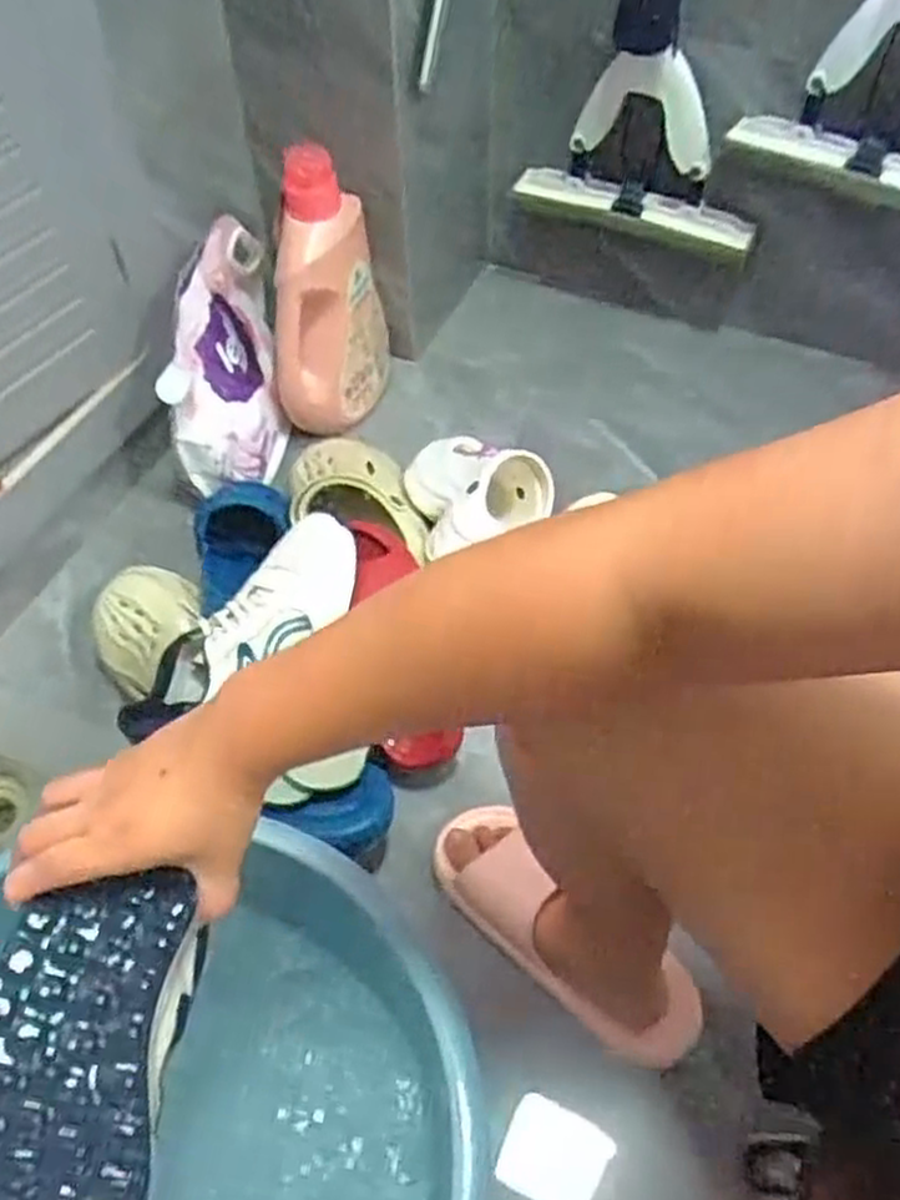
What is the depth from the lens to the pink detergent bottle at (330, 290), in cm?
107.9
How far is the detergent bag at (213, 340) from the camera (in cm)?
108.4
